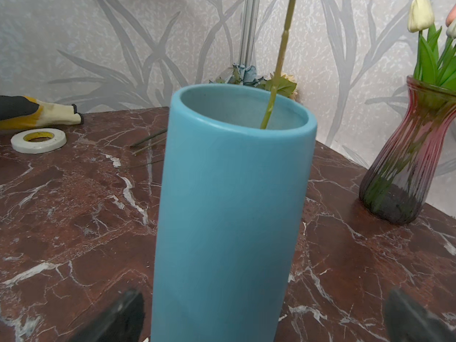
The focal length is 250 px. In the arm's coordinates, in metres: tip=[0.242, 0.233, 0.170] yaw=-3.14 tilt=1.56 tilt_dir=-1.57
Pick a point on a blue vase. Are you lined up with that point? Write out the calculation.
Blue vase: pixel (237, 169)
Going straight down, the gripper lands: below the image
Error right in the image ≈ -0.015 m
Error up in the image ≈ 0.023 m
Image right, in the arm's axes = (cos(yaw), sin(yaw)) = (cos(-3.14), sin(-3.14)) = (-1.000, -0.002)
Image up, in the arm's axes = (-sin(yaw), cos(yaw)) = (0.002, -1.000)
Move = error right × image right + error up × image up = -0.015 × (-1.000, -0.002) + 0.023 × (0.002, -1.000) = (0.015, -0.023) m
New position = tip + move = (0.242, 0.233) + (0.015, -0.023) = (0.257, 0.210) m
Distance to move = √(0.015² + (-0.023)²) = 0.027 m
Lined up (within 0.02 m)? 0.027 ≥ 0.02, so no
